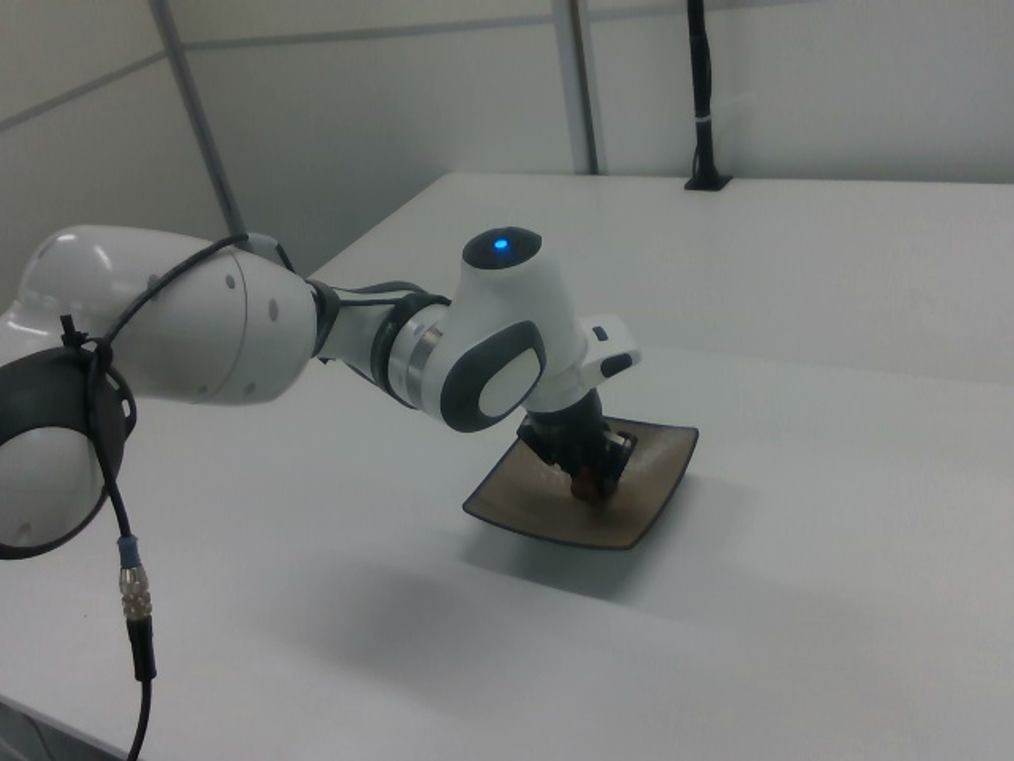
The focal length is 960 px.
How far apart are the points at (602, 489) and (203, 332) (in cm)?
55.5
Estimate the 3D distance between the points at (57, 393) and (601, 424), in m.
0.573
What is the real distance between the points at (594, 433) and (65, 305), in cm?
54.8
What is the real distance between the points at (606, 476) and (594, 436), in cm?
7.3
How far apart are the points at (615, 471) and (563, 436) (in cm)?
8.5
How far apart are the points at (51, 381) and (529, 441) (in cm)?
59.5
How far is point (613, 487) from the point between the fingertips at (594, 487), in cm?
2.8
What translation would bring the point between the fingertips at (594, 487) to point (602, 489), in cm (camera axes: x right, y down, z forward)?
0.6, -0.2, -2.9
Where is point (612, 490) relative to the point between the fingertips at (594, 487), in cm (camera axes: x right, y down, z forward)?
1.6, 0.0, -2.7
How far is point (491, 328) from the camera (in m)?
0.806
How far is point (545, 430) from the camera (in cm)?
95.1
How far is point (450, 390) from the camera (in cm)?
79.5
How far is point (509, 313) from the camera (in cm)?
81.2
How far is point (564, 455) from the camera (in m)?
1.020
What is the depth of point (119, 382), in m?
0.549
